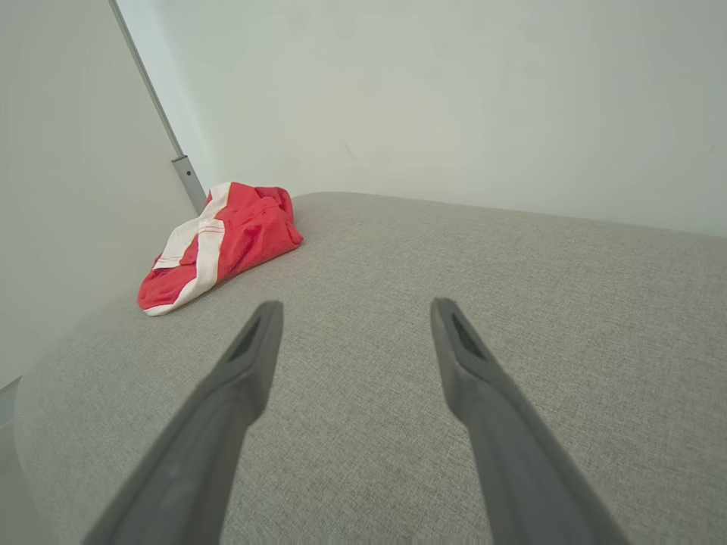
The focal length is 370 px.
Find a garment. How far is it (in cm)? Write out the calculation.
Location: (217, 239)
Edges: (151, 270), (291, 199)
Apparent size = sqrt((291 - 151)^2 + (270 - 199)^2) = 157 px
Actual size: about 19.3 cm
Depth = focal length * actual size / apparent size = 370 * 19.3 / 157 = 45.5 cm
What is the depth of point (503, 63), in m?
0.47
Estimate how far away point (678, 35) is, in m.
0.36
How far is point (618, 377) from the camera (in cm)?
20.0
